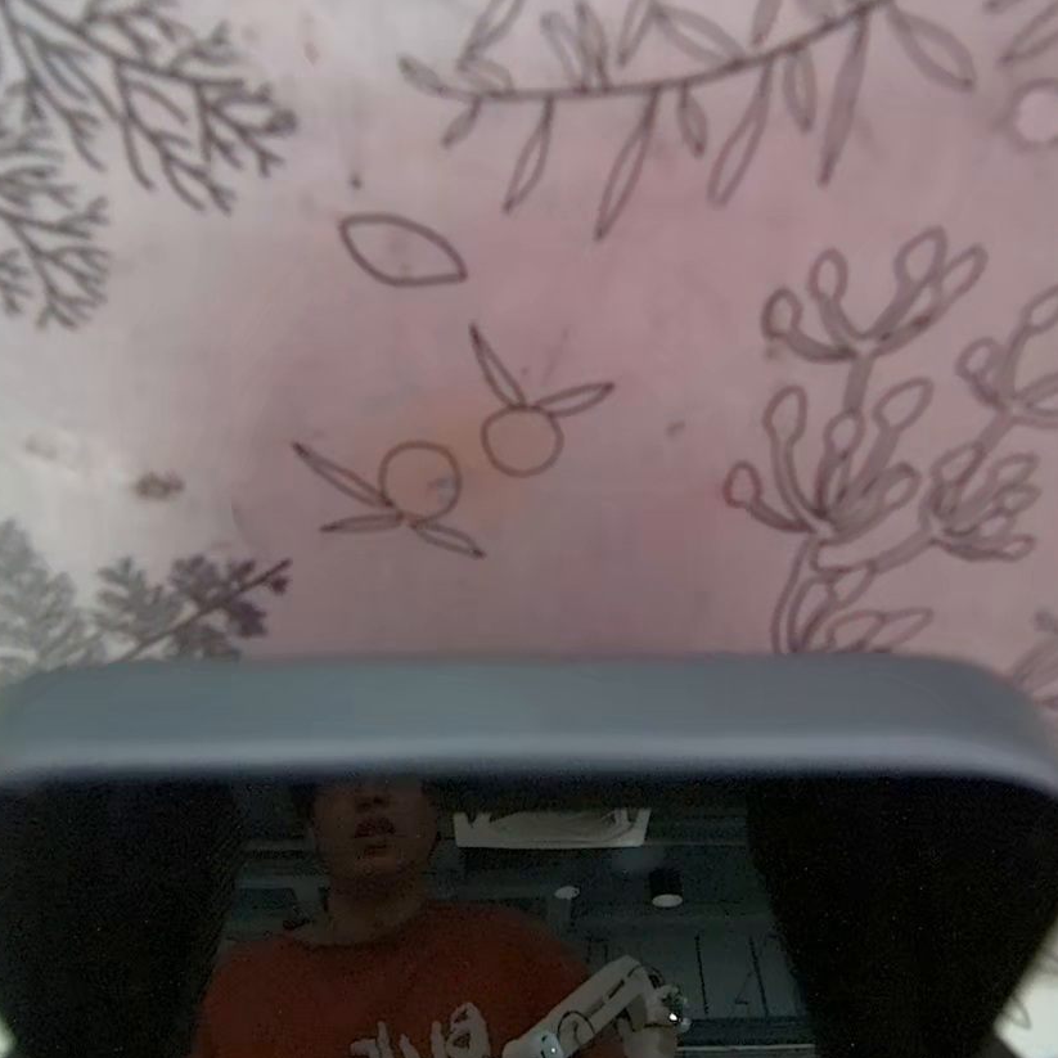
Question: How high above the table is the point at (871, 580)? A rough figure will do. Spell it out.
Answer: Zero centimetres.

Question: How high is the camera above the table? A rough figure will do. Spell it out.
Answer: Six centimetres.

